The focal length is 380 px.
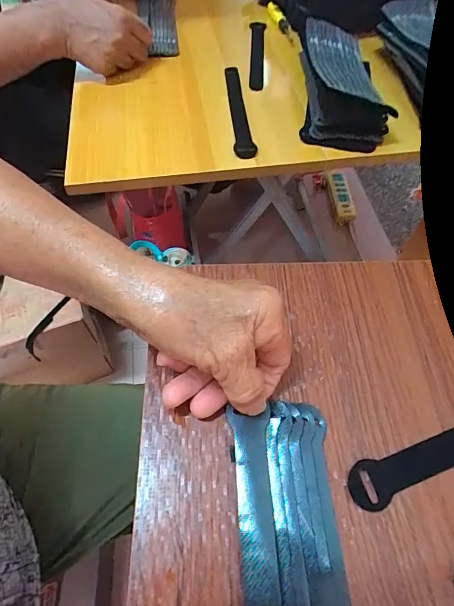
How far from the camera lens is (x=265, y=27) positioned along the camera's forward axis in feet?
2.139

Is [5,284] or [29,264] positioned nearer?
[29,264]

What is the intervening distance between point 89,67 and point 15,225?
0.413 meters

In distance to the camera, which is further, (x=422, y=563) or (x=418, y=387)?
(x=418, y=387)

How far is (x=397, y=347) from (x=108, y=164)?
1.788ft

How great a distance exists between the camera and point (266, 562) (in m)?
0.202

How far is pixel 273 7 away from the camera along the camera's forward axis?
2.121ft

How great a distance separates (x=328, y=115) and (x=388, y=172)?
3.035 ft

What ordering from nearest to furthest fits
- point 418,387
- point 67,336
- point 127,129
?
point 418,387
point 127,129
point 67,336

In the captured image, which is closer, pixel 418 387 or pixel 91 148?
pixel 418 387

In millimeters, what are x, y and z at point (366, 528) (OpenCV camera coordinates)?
(79, 129, 216)

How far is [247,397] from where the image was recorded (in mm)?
216

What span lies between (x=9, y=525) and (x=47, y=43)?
1.787 feet

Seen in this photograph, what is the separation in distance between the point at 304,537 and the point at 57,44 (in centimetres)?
59.7

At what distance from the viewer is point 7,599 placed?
0.252m

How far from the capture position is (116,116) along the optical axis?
56.0 cm

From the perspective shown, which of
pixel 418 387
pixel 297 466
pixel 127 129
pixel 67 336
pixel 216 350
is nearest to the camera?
pixel 216 350

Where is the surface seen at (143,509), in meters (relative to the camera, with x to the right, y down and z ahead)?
(-0.049, 0.122, 0.223)

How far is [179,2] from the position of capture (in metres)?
0.814

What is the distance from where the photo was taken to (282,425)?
0.785ft

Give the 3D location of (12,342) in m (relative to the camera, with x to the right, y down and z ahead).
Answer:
(-0.345, 0.064, 0.606)

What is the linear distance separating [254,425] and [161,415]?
6.2 cm

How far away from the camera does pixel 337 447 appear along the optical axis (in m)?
0.239
